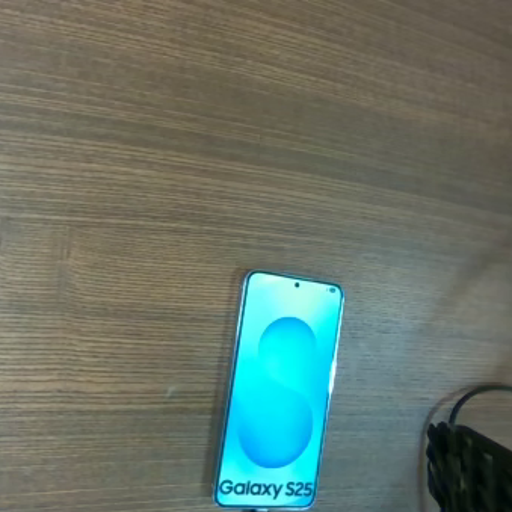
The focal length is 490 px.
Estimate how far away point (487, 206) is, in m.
0.38
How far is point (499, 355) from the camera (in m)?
0.38
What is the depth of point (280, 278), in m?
0.31
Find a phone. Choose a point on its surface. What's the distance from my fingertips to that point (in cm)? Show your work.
Where the fingertips would meet: pixel (207, 446), depth ≈ 9.5 cm
Phone: pixel (290, 314), depth ≈ 30.9 cm
Ahead = object depth − fingertip depth = 30.9 − 9.5 = 21.4 cm
Right of the fingertips ≈ 5.0 cm
Down from the fingertips ≈ -0.8 cm
Total distance = √(ahead² + right² + down²) = √(21.4² + 5.0² + (-0.8)²) = 22.0 cm
